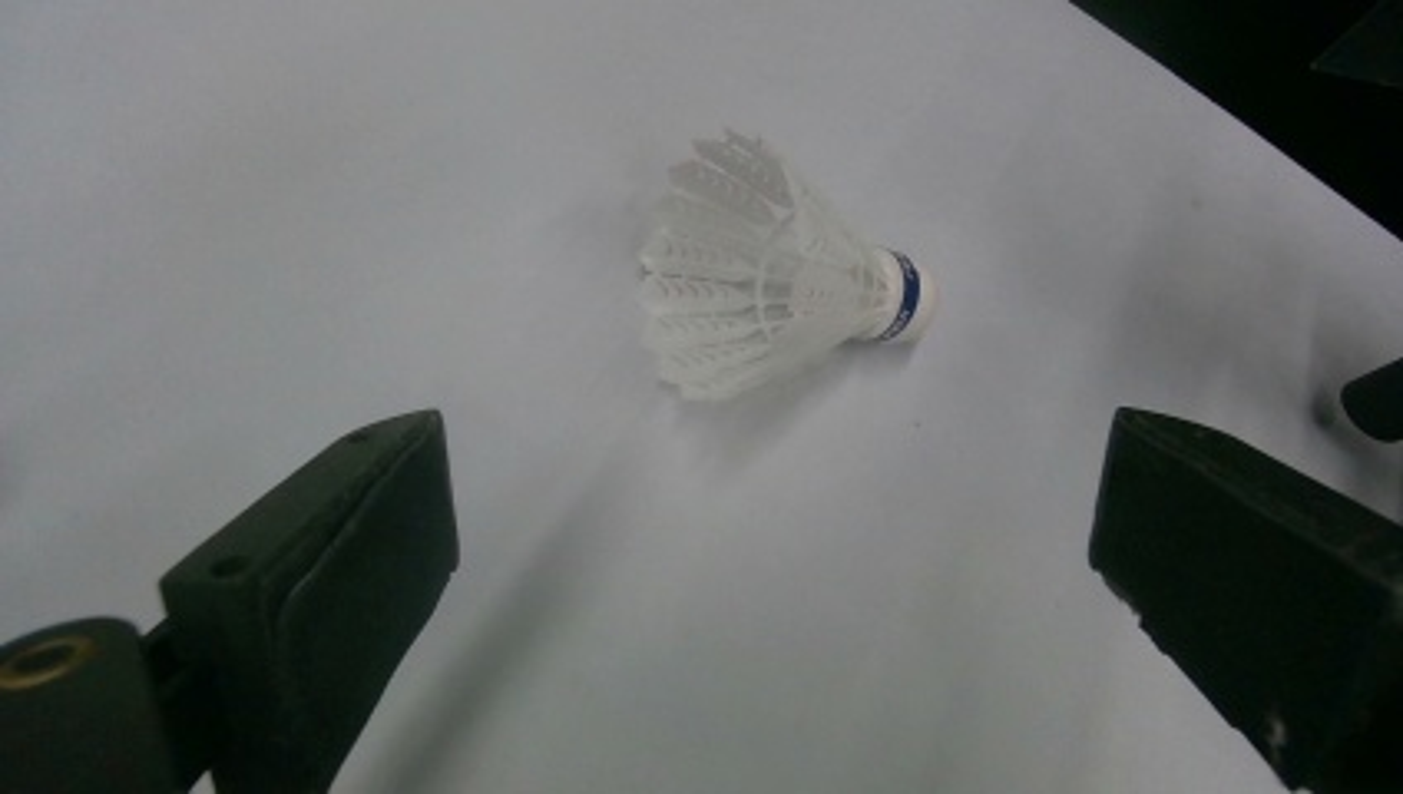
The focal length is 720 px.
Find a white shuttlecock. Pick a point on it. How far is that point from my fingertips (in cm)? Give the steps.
Where the fingertips would meet: at (767, 438), depth ≈ 11.2 cm
White shuttlecock: at (742, 203), depth ≈ 17.4 cm
Forward = object depth − fingertip depth = 17.4 − 11.2 = 6.2 cm
Right of the fingertips ≈ 0.0 cm
Down from the fingertips ≈ -5.3 cm
Straight-line distance = √(forward² + right² + down²) = √(6.2² + 0.0² + (-5.3)²) = 8.2 cm
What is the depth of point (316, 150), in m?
0.185
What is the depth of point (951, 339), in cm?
22.4
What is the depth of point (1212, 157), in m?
0.322
